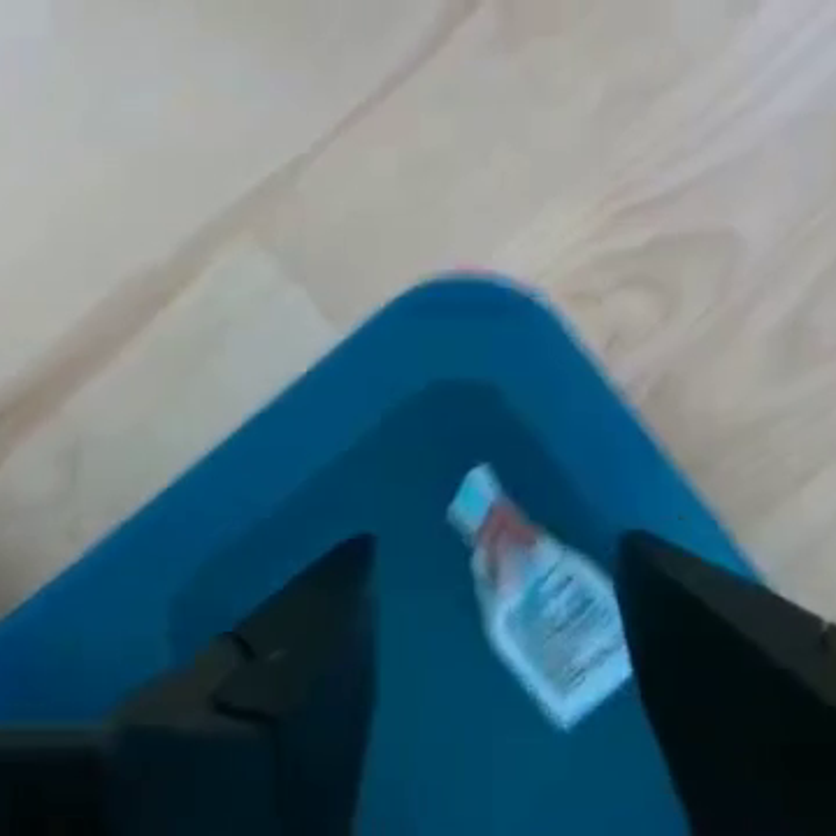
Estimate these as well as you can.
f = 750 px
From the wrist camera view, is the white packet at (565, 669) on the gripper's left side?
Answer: No.
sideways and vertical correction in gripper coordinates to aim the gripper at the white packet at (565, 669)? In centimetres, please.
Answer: 2.1 to the right, 5.3 down
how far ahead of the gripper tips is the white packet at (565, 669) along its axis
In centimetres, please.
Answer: 4.2
